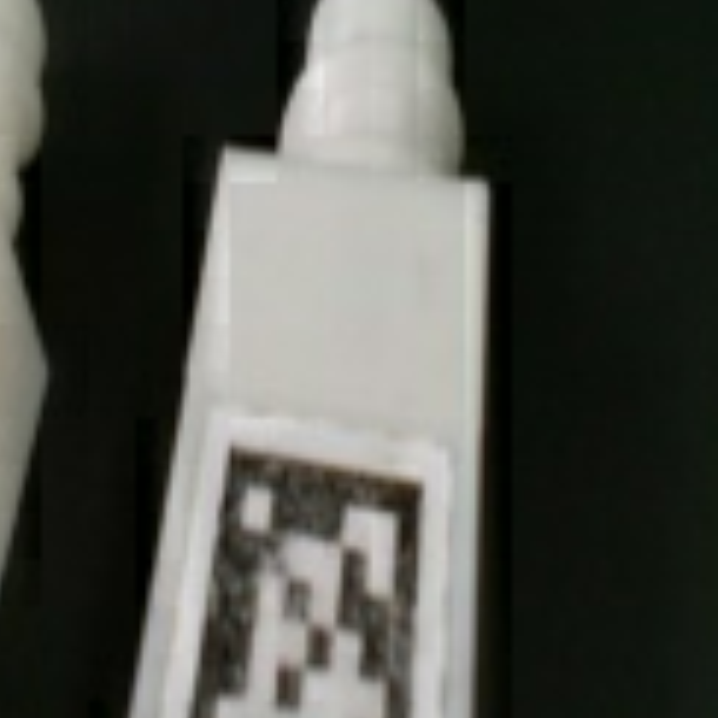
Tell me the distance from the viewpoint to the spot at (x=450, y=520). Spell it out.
Three inches.
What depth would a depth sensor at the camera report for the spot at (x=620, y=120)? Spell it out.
Six inches.
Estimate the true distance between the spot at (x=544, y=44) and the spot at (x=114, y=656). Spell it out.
Three inches.
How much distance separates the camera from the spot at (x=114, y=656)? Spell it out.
Five inches.
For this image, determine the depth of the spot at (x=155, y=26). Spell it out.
Six inches.
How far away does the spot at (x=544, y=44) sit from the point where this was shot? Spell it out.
Six inches.
